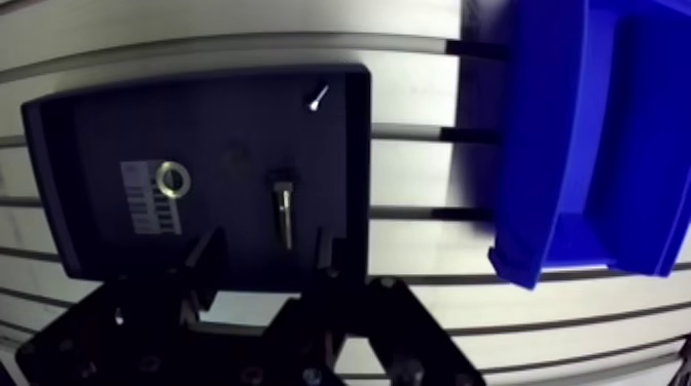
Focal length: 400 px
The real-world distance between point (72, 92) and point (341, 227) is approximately 18.2 cm.
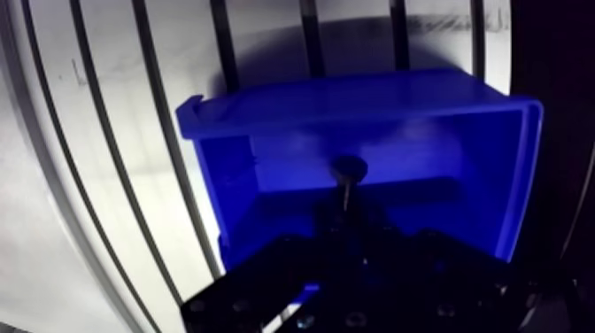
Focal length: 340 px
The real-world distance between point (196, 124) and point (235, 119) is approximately 1.7 cm.
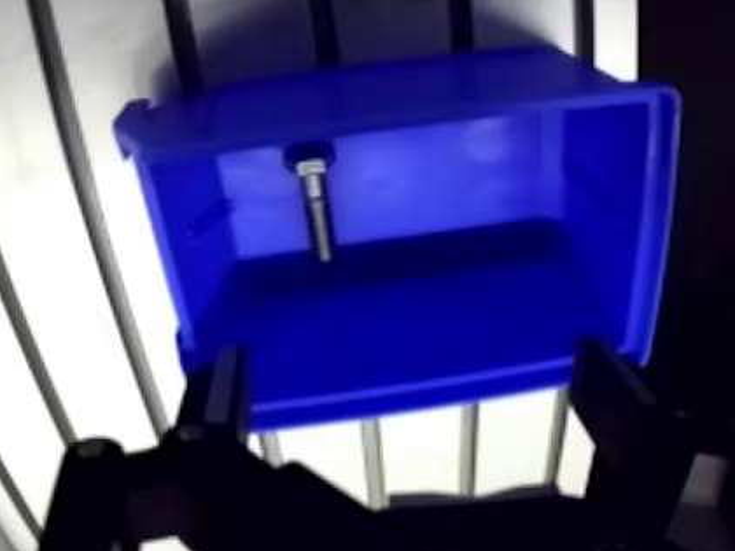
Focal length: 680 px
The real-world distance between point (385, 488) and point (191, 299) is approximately 16.6 cm.
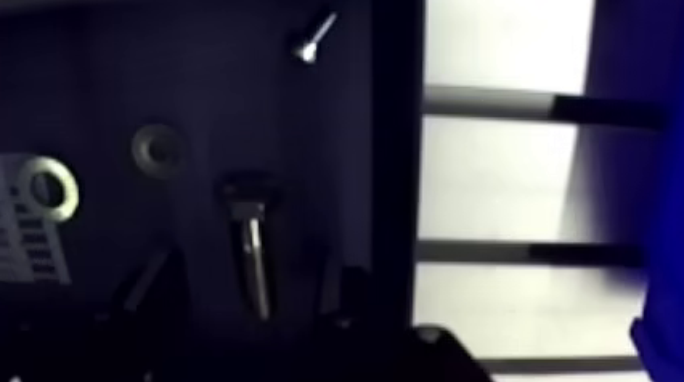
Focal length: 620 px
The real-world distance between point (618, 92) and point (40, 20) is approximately 17.0 cm.
